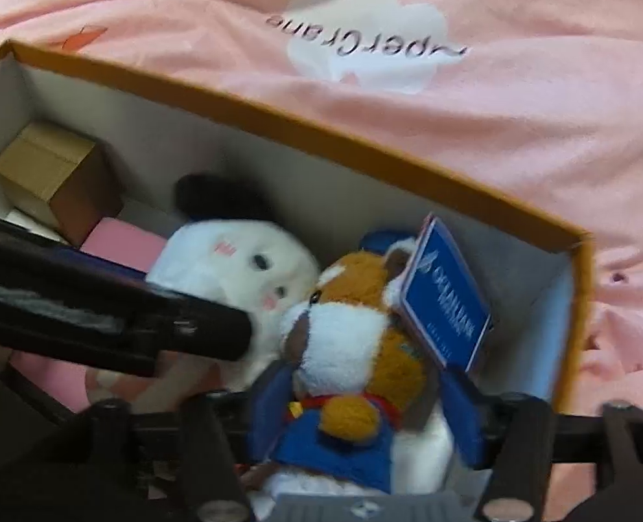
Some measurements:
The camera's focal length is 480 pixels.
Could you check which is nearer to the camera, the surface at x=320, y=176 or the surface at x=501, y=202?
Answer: That's the surface at x=501, y=202.
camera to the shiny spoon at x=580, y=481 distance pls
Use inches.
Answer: I don't see any shiny spoon in this image.
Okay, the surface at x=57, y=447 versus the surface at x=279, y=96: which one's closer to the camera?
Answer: The nearer one is the surface at x=57, y=447.
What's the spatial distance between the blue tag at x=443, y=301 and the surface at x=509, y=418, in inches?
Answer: Roughly 2.5 in.
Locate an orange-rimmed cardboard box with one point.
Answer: x=310, y=133
